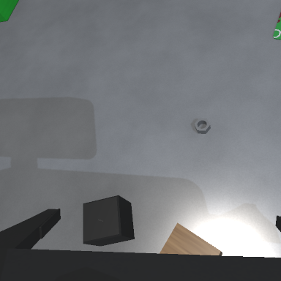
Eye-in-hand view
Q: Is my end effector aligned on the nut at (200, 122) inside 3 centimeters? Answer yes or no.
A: No.
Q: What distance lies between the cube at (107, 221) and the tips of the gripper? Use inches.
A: Estimated at 1.5 inches.
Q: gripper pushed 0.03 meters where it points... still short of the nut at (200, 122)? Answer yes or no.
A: Yes.
